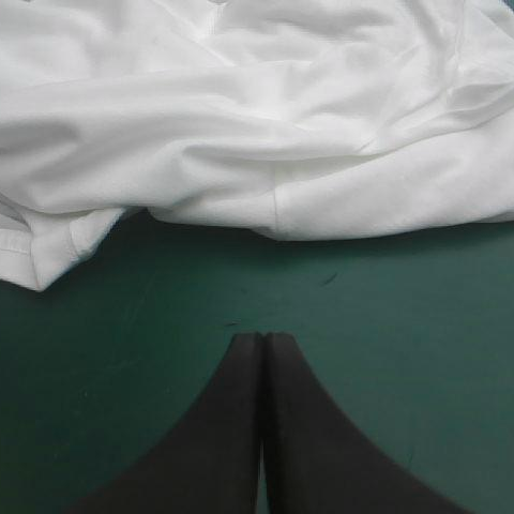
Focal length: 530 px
In the wrist view, the vertical jog that puts the tool tip in line with the T-shirt near x=236, y=119 is 3.9 cm up.
The forward distance from the fingertips along the approach axis to the T-shirt near x=236, y=119 is 12.3 cm.
The left/right displacement of the T-shirt near x=236, y=119 relative to the tool tip is 1.1 cm to the left.
